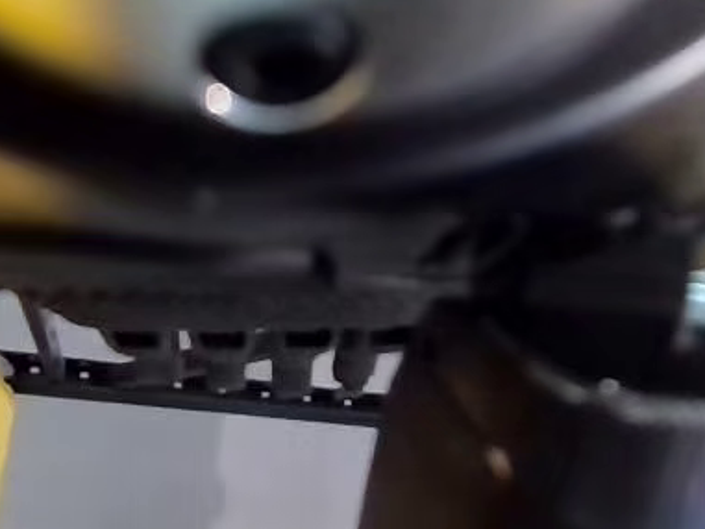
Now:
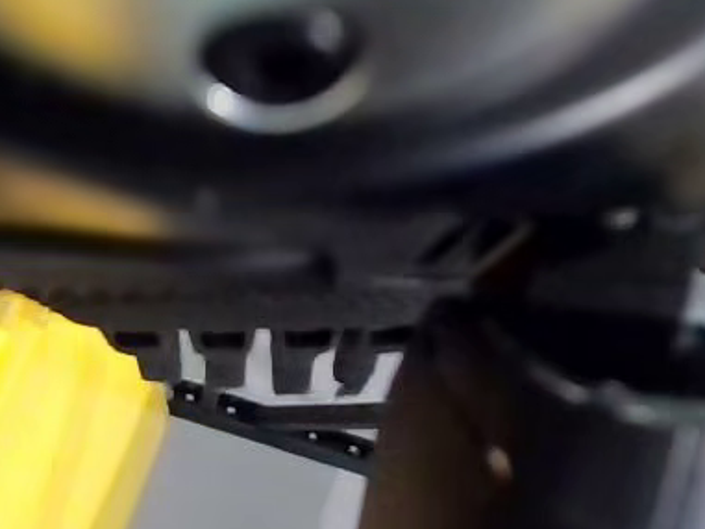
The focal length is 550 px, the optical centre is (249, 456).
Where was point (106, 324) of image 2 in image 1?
on the gripper
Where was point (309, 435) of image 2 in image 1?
[175, 382]
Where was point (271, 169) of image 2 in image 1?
on the gripper
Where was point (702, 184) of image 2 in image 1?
on the gripper
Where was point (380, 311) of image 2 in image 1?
on the gripper
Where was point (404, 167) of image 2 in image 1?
on the gripper
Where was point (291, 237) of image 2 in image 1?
on the gripper
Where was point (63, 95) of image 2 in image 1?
on the gripper
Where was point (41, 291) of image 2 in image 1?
on the gripper
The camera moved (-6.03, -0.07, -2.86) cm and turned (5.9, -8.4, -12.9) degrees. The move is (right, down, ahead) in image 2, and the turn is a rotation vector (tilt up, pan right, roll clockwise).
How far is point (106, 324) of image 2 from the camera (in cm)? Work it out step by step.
Same point in image 1: it moves with the camera, so can't triangulate
Depth ~ 7.5 cm
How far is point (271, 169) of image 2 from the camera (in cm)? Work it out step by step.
Same point in image 1: it moves with the camera, so can't triangulate
Depth ~ 4.6 cm
